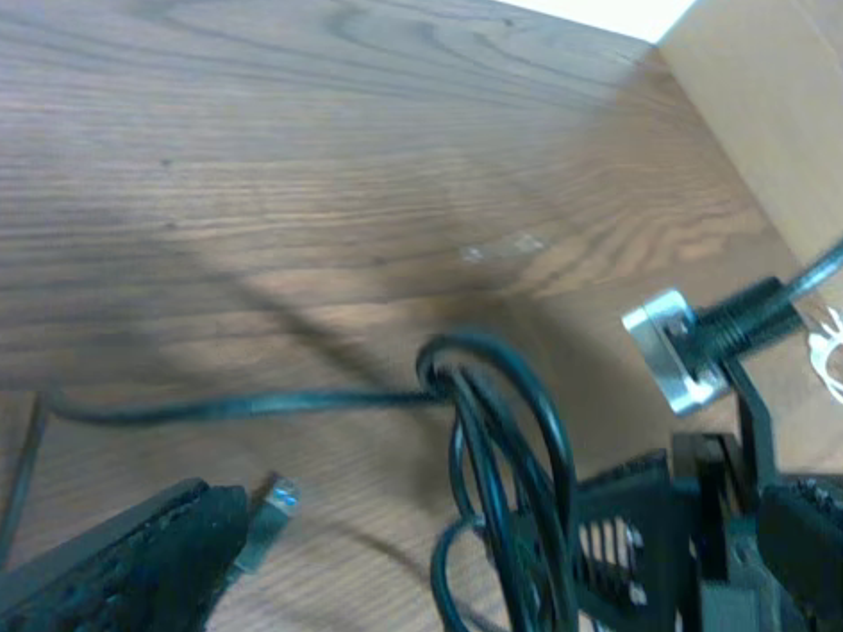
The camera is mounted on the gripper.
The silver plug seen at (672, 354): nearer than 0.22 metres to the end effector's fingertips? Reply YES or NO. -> YES
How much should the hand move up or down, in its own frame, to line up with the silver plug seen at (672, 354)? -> 0.025 metres down
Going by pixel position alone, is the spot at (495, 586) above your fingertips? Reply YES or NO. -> NO
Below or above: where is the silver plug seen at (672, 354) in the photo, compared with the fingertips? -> above
